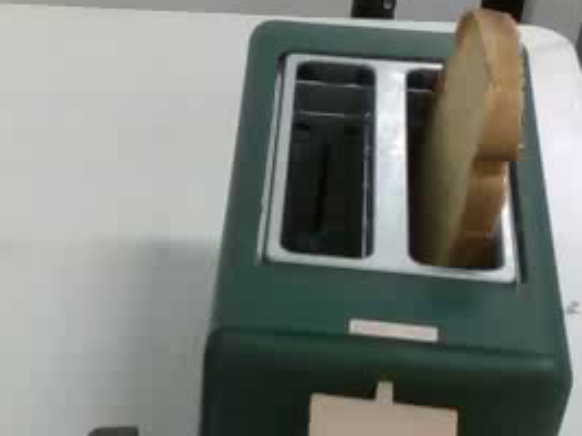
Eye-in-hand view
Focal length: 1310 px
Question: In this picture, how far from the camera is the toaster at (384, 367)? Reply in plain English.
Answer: The depth is 0.447m.

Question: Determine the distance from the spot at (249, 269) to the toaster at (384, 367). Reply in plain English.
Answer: Estimated: 0.062m.

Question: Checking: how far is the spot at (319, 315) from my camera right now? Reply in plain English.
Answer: About 0.455m.

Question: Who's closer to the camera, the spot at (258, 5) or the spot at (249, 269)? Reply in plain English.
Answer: Closer: the spot at (249, 269)

